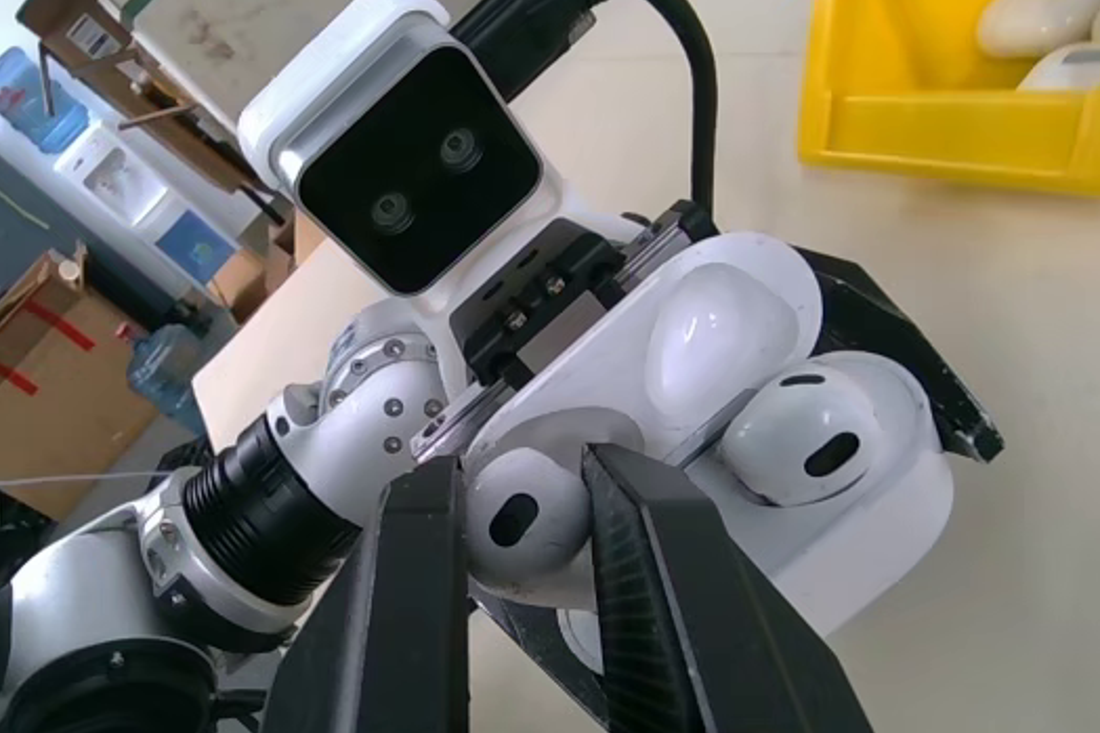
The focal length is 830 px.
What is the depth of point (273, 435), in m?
0.256
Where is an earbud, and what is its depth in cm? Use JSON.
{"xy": [805, 440], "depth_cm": 11.3}
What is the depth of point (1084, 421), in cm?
22.1
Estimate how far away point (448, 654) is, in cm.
6.3
